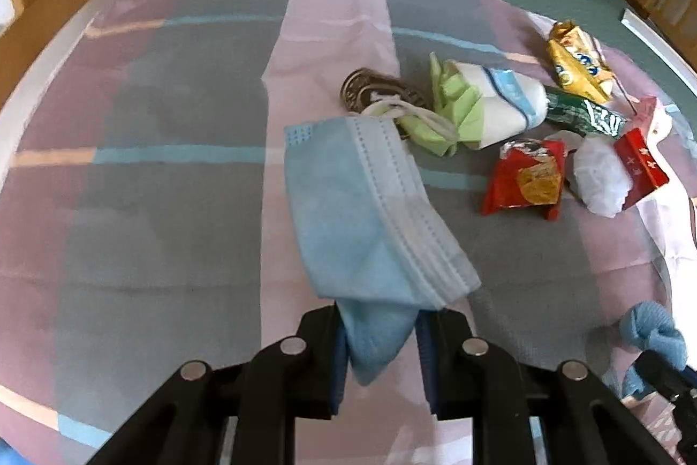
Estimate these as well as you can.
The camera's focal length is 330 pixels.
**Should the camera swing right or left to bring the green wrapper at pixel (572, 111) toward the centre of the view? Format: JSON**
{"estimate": "right"}

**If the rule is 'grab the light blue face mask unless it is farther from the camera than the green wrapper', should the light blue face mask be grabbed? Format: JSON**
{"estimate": "yes"}

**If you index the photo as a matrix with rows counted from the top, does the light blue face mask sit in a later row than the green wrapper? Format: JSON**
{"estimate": "yes"}

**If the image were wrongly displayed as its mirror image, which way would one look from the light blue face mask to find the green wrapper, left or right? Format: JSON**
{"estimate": "left"}

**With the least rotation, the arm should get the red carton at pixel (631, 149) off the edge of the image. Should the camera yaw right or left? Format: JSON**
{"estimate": "left"}

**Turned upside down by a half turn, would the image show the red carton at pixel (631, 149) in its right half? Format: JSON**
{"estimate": "no"}

